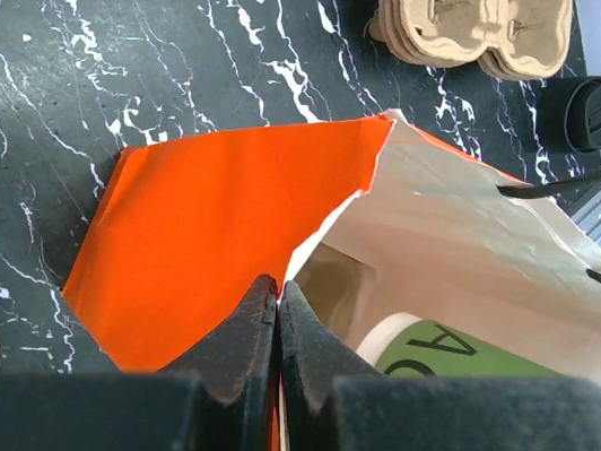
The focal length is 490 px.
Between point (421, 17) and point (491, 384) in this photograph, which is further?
point (421, 17)

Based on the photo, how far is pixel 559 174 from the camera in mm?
625

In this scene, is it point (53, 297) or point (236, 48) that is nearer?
point (53, 297)

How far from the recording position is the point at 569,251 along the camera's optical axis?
0.216 meters

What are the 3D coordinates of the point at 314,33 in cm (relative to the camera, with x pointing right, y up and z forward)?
(1.1, 15.8, 40.0)

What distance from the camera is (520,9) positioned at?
1.593 feet

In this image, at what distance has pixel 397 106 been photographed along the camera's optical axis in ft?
1.515

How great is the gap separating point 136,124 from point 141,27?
66 mm

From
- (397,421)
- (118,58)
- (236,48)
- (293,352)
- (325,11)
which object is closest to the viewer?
(397,421)

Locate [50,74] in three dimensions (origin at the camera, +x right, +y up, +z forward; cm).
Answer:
(-15.9, 9.6, 30.3)

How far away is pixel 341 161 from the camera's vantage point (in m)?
0.160

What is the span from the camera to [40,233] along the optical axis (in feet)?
1.037

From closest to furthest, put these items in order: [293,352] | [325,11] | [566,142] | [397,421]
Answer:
[397,421] < [293,352] < [325,11] < [566,142]

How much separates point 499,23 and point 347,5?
131 mm

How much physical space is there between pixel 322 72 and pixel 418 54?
79 mm

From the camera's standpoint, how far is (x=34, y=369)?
1.079 ft

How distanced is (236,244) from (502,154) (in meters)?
0.466

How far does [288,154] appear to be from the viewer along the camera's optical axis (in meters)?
0.180

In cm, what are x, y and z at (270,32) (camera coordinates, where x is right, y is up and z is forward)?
(-2.4, 15.1, 37.9)

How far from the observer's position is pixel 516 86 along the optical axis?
1.808 ft

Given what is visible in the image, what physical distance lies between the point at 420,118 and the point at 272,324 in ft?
1.371

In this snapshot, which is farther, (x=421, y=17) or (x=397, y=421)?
(x=421, y=17)

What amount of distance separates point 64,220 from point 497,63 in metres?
0.381
